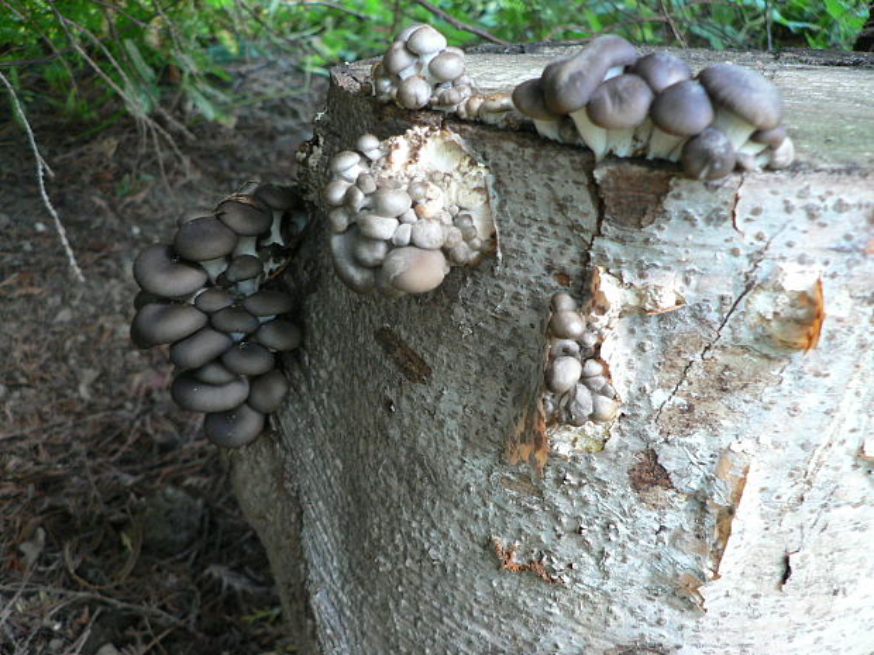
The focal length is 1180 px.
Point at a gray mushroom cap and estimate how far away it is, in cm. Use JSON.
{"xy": [584, 72], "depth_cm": 77.2}
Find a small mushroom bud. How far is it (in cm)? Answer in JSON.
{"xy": [415, 269], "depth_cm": 84.4}
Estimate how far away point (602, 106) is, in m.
0.762
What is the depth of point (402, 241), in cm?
85.5
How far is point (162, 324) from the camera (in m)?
1.118
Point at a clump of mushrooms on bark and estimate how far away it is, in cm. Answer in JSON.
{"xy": [660, 109], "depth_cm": 75.7}
